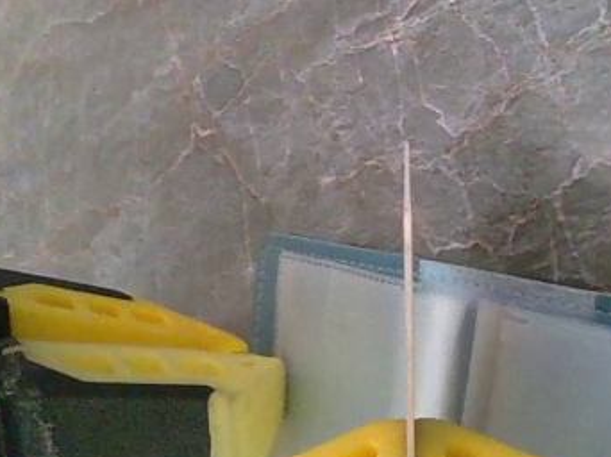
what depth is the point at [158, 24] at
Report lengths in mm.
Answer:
250
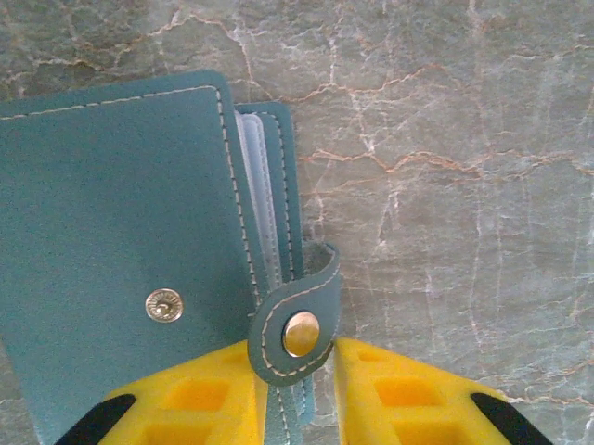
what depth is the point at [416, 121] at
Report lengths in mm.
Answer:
110
